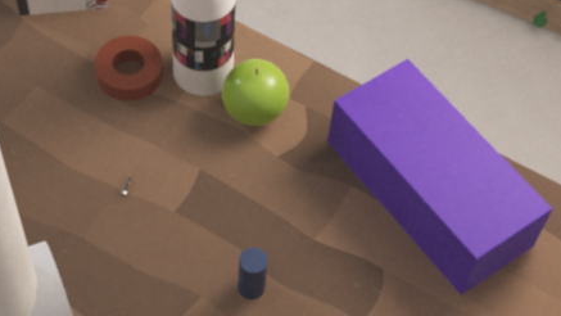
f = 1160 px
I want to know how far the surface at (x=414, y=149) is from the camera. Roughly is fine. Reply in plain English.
41 inches or so.
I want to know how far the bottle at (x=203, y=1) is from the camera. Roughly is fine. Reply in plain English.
40 inches or so.
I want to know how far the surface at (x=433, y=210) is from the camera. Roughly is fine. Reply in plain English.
40 inches or so.
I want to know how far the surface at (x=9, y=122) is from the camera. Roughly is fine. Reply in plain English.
44 inches or so.
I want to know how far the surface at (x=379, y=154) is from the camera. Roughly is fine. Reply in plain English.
41 inches or so.
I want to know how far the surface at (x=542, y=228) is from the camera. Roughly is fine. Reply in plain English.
41 inches or so.
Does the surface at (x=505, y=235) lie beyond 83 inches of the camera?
No
